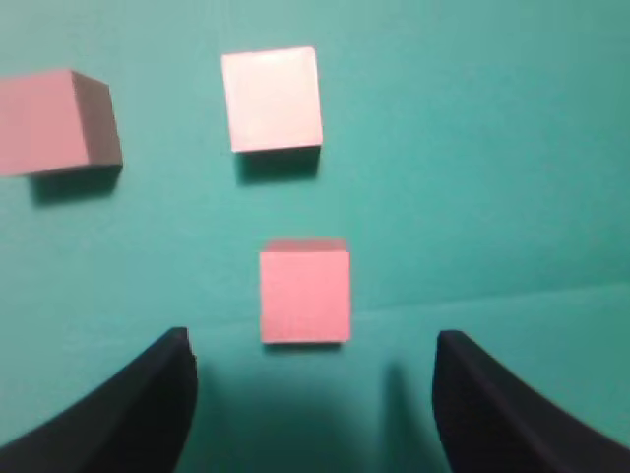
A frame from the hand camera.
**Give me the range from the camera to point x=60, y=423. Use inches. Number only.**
3.0

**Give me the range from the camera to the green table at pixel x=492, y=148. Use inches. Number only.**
7.5

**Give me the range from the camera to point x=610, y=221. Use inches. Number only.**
7.7

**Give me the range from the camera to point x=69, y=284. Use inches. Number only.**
7.5

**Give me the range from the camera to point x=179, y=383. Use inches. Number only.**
4.1

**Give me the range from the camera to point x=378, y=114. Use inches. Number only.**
7.3

